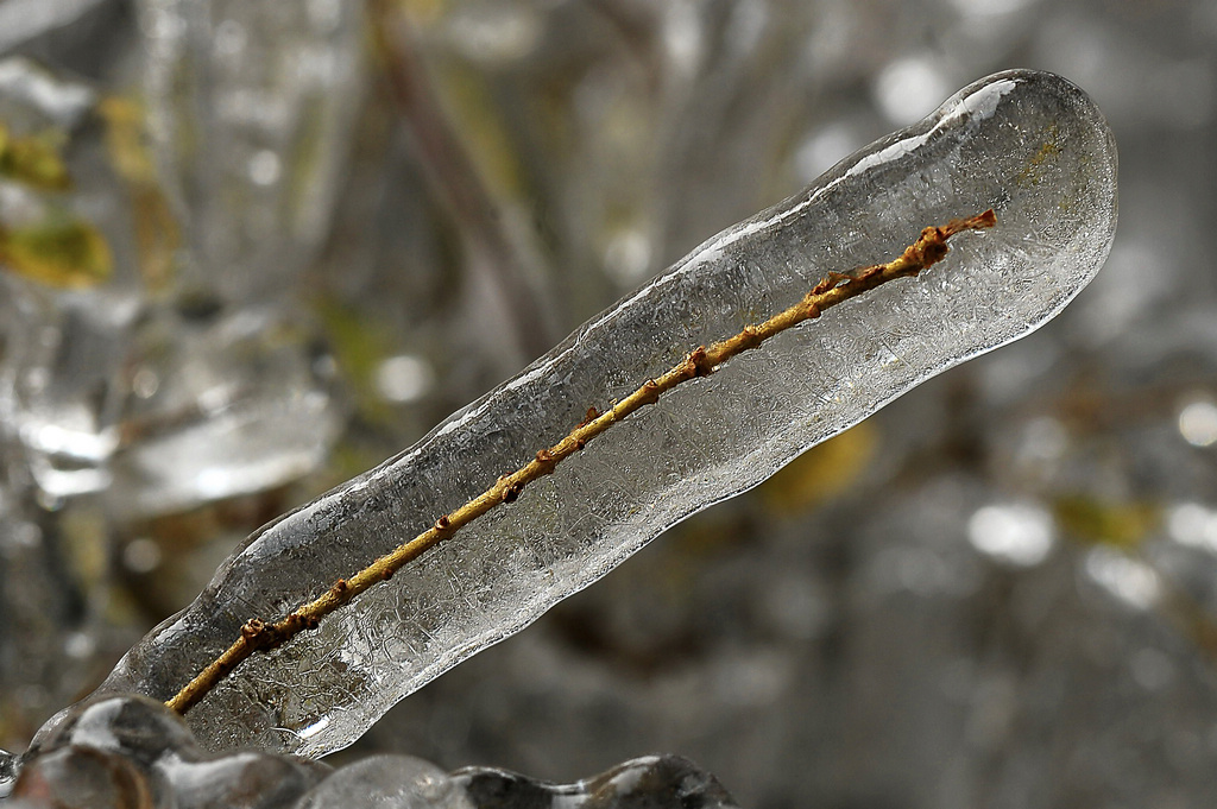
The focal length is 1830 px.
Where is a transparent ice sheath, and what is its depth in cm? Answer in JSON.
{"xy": [672, 436], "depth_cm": 19.2}
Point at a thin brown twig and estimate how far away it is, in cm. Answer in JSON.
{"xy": [567, 447], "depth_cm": 19.0}
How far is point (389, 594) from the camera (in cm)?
19.5
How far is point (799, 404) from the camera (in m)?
0.191
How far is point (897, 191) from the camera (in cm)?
18.4
